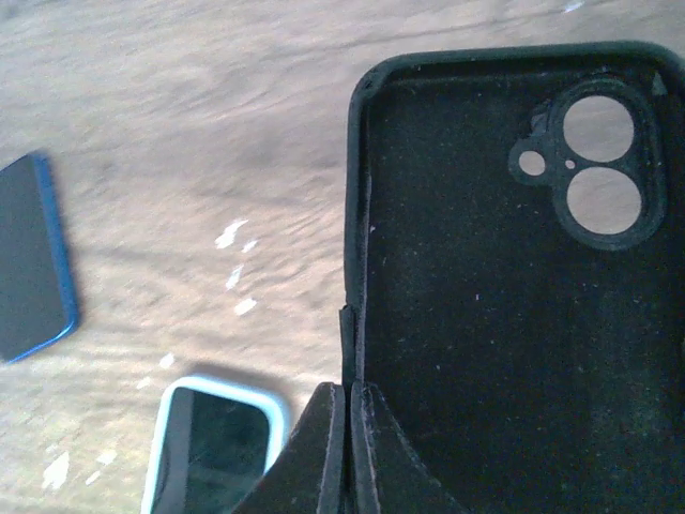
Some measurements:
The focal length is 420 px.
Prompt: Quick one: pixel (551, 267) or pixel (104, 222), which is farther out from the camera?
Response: Pixel (104, 222)

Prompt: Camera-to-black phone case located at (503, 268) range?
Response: 0.095 m

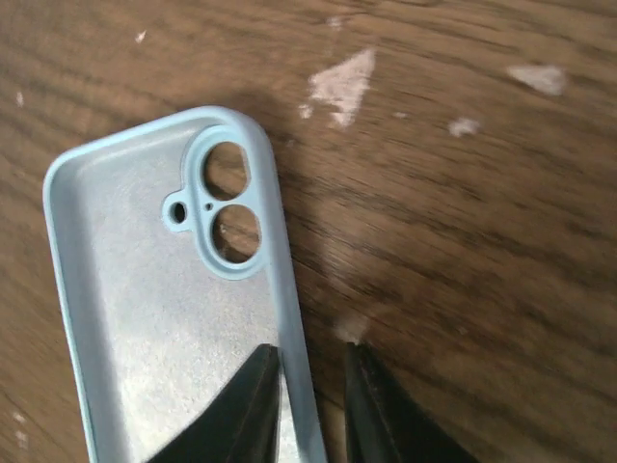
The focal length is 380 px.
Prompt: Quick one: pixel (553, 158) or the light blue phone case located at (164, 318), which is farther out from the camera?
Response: The light blue phone case located at (164, 318)

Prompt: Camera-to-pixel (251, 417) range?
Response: 0.064 m

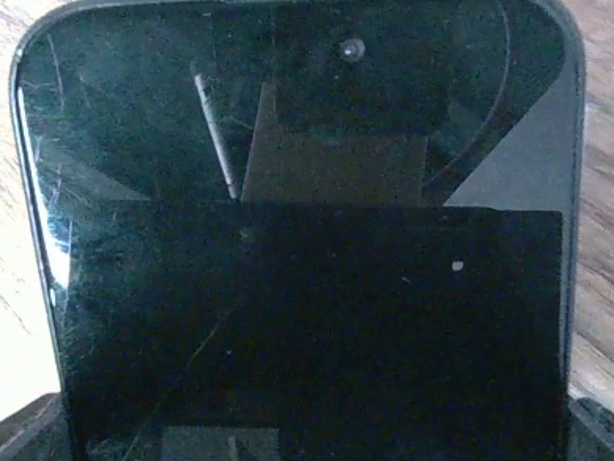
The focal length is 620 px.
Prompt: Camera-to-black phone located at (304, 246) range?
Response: 0.083 m

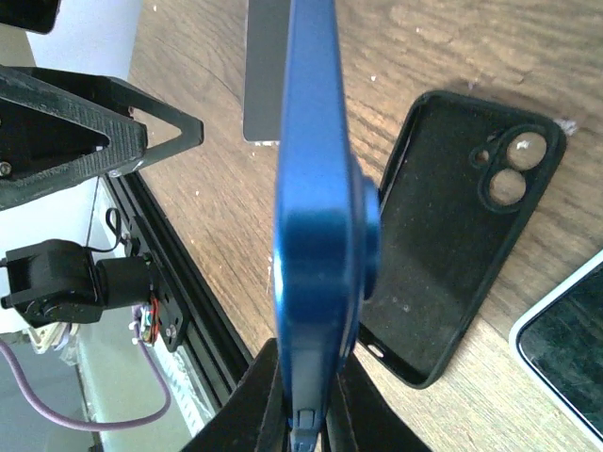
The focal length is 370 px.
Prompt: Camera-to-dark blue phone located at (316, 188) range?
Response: 0.045 m

